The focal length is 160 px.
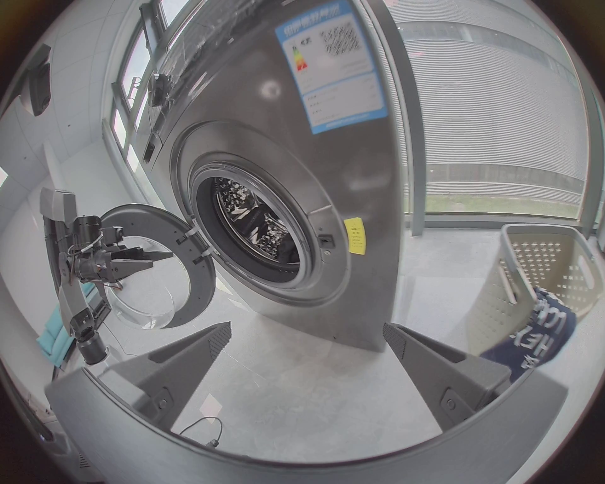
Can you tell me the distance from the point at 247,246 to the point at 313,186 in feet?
1.258

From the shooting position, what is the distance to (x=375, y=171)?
12.9 centimetres

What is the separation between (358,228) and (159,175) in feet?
1.593

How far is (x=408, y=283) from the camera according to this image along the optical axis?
0.609 metres

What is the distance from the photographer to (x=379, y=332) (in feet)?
1.062

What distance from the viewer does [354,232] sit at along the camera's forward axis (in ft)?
0.596

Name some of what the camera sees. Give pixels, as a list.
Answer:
- basket (542,264)

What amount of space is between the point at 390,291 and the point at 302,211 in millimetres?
171

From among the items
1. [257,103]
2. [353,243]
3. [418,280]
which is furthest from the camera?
[418,280]

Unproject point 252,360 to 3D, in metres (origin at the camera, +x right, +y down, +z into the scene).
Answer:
(-0.203, 0.479, 0.554)

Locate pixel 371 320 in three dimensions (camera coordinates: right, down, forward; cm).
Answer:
(13.9, 16.3, 30.0)

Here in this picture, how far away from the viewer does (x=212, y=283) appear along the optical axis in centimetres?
47.9

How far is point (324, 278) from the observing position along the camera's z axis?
28.1 cm

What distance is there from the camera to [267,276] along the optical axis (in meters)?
0.446

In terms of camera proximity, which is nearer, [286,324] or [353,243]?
[353,243]

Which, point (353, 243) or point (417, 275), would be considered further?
point (417, 275)

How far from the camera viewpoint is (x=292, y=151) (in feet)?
0.499

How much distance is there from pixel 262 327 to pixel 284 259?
0.418 metres
